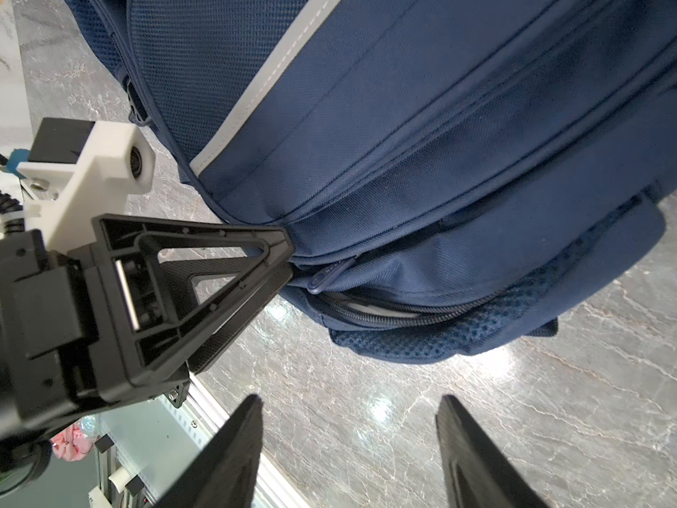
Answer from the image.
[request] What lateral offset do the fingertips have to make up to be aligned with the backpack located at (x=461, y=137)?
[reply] right by 0.043 m
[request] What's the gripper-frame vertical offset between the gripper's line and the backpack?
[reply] up by 0.072 m
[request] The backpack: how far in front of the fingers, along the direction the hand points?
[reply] 0.052 m
